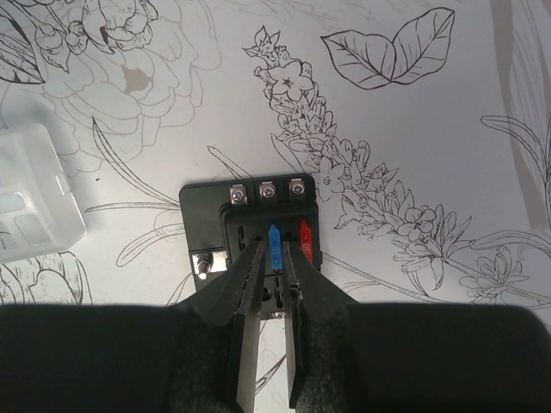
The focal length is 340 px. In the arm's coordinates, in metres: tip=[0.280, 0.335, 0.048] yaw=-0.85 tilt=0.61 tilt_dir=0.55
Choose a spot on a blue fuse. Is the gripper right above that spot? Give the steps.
Blue fuse: pixel (274, 236)
Going straight down, the gripper lands at: (261, 232)
Error right in the picture ≈ 0.005 m
Error up in the picture ≈ 0.000 m
Picture right, in the arm's axes = (cos(yaw), sin(yaw)) = (cos(-0.85), sin(-0.85)) = (0.660, -0.751)
Picture up, in the arm's axes = (-sin(yaw), cos(yaw)) = (0.751, 0.660)
Move = error right * picture right + error up * picture up = 0.005 * (0.660, -0.751) + 0.000 * (0.751, 0.660) = (0.003, -0.004) m
Target = tip + move = (0.280, 0.335) + (0.003, -0.004) = (0.283, 0.331) m
Distance to move = sqrt(0.003^2 + (-0.004)^2) = 0.005 m
Lined up (within 0.02 m)? 0.005 < 0.02, so yes
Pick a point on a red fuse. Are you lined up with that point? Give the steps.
Red fuse: pixel (305, 232)
Going straight down, the gripper lands at: (261, 232)
Error right in the picture ≈ 0.021 m
Error up in the picture ≈ 0.000 m
Picture right, in the arm's axes = (cos(yaw), sin(yaw)) = (cos(-0.85), sin(-0.85)) = (0.660, -0.751)
Picture up, in the arm's axes = (-sin(yaw), cos(yaw)) = (0.751, 0.660)
Move = error right * picture right + error up * picture up = 0.021 * (0.660, -0.751) + 0.000 * (0.751, 0.660) = (0.014, -0.016) m
Target = tip + move = (0.280, 0.335) + (0.014, -0.016) = (0.294, 0.319) m
Distance to move = sqrt(0.014^2 + (-0.016)^2) = 0.021 m
Lined up (within 0.02 m)? 0.021 >= 0.02, so no
